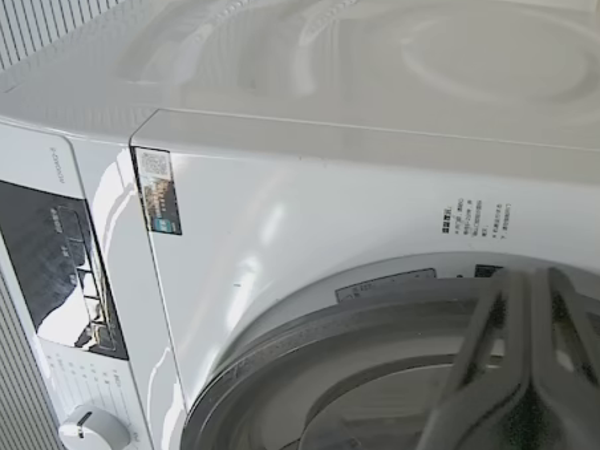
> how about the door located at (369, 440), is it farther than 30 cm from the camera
yes
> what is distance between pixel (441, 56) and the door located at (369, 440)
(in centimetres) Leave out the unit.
37.6
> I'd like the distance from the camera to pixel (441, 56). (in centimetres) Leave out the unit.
63.6
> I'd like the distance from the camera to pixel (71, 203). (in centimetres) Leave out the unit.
53.9
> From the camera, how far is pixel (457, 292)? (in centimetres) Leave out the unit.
44.6
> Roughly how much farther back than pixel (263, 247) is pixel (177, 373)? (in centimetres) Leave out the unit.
9.7
